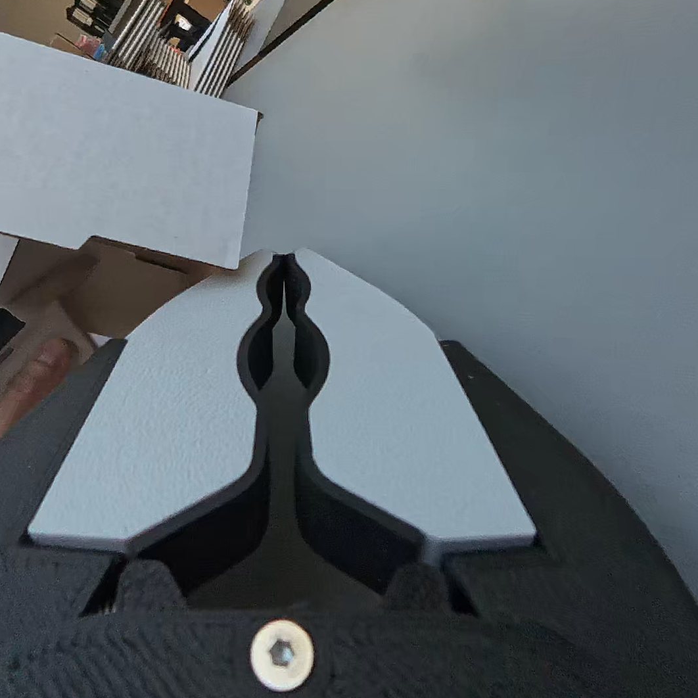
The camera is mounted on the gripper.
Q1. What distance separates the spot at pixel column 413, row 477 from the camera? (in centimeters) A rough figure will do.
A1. Roughly 8 cm.

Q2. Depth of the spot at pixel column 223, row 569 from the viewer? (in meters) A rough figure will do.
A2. 0.08 m or so.

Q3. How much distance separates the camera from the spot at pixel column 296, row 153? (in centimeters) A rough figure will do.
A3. 33 cm or so.

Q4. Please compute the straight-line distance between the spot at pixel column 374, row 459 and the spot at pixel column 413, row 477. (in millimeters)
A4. About 6 mm apart.

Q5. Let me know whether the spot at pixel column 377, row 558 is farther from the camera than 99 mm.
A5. no

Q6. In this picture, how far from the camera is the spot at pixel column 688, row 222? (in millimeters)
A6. It's roughly 131 mm from the lens.

